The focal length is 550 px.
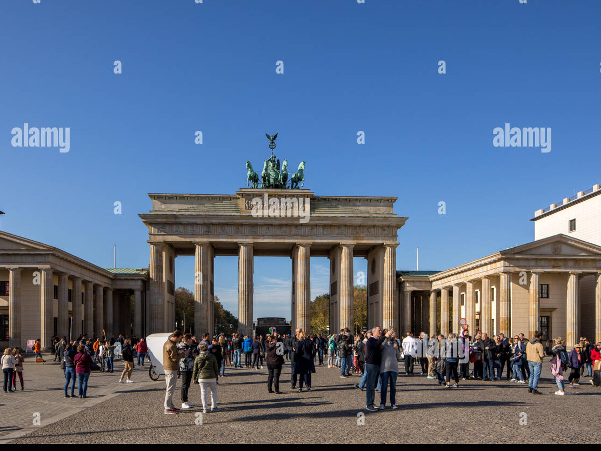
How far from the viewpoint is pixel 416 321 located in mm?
69845

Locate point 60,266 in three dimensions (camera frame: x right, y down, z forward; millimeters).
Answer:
(-19438, 3343, 44059)

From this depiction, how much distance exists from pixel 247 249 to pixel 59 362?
24.6 metres

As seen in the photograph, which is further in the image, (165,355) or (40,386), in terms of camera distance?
(40,386)

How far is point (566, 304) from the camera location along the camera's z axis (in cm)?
4849

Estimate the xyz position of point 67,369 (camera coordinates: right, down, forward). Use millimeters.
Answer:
(-7386, 4562, 17209)

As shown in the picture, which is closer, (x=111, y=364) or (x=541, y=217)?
(x=111, y=364)

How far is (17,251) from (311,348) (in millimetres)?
32145

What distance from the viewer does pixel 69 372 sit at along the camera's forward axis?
17.2 metres

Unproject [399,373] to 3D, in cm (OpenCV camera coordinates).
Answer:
(441, 664, 2485)

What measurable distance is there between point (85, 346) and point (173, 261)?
4282 cm

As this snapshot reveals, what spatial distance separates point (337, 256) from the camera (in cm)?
5945

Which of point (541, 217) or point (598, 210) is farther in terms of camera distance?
point (541, 217)

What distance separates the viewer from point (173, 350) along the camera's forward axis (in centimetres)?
1389

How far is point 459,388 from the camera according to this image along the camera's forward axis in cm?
1924

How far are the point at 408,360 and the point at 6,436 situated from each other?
16795 millimetres

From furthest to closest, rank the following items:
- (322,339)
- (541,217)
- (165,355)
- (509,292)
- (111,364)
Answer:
(541,217)
(509,292)
(322,339)
(111,364)
(165,355)

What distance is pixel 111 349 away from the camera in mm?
27996

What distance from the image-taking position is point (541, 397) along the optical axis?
1695 cm

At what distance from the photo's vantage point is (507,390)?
61.4 ft

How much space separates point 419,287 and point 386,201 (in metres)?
10.8

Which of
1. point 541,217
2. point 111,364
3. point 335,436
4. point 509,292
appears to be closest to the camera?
point 335,436
